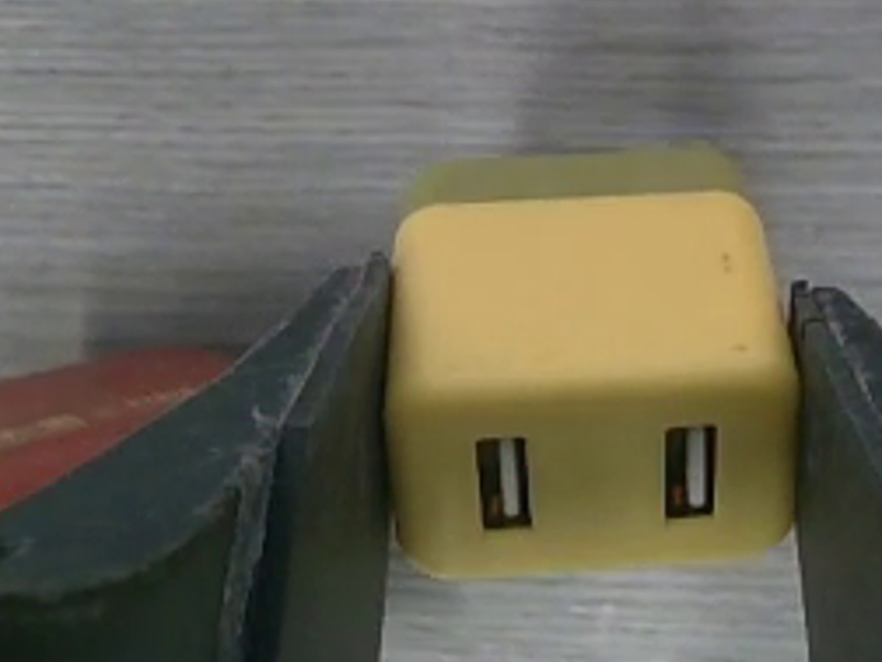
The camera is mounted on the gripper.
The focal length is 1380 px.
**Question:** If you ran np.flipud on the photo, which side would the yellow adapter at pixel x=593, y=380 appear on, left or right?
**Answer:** right

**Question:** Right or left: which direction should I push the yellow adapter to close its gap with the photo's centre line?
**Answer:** left

